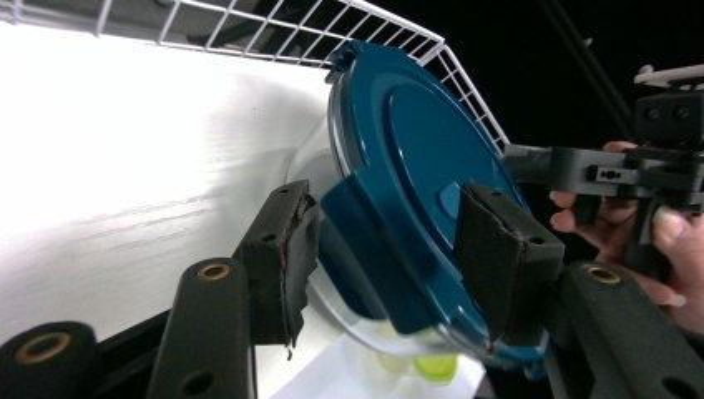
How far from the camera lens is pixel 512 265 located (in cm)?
7.6

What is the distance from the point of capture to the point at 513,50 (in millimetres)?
1017

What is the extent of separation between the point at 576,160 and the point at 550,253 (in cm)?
15.2

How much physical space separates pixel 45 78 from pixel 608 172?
0.850ft

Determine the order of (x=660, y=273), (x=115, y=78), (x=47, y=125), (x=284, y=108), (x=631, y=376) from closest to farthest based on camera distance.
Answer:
(x=631, y=376), (x=47, y=125), (x=115, y=78), (x=284, y=108), (x=660, y=273)

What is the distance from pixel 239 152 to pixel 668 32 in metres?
1.101

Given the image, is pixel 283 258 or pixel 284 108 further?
pixel 284 108

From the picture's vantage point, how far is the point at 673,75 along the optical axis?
0.229 meters

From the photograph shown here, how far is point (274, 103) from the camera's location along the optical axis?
207 millimetres

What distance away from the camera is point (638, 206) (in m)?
0.216

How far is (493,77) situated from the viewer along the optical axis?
3.493 feet

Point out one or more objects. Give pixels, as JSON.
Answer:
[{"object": "container", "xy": [415, 167]}]

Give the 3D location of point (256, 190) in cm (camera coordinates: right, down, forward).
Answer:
(-4.5, -0.5, 17.1)

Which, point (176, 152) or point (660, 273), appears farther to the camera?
point (660, 273)

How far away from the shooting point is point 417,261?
0.399 feet

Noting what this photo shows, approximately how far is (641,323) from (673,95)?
0.247 metres

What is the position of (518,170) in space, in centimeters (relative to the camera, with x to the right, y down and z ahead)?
(11.0, -1.9, 23.7)

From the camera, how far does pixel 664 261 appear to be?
0.758 ft
